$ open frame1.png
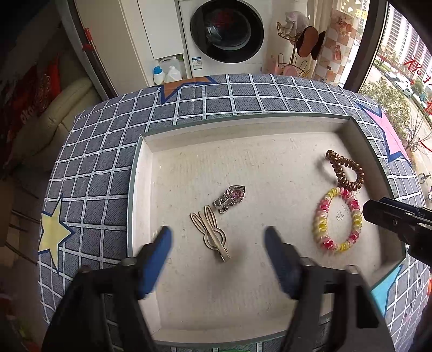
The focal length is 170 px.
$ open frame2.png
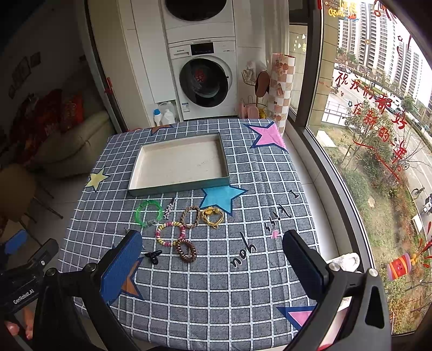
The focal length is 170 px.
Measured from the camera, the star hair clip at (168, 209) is 42cm away.
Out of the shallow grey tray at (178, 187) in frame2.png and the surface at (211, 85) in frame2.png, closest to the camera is the shallow grey tray at (178, 187) in frame2.png.
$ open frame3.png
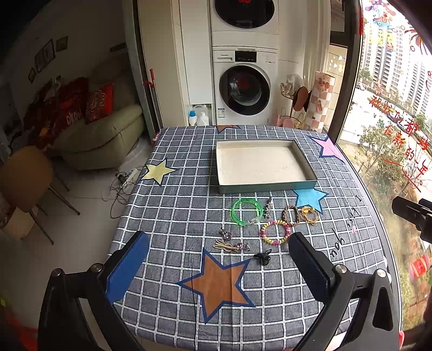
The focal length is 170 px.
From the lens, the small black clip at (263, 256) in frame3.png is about 31cm away.
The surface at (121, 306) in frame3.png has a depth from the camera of 25cm.
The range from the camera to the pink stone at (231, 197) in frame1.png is 16cm.
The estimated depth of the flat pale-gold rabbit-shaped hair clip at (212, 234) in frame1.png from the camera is 15cm.
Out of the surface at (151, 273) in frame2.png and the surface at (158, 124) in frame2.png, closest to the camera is the surface at (151, 273) in frame2.png.
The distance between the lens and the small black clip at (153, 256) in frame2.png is 33cm.
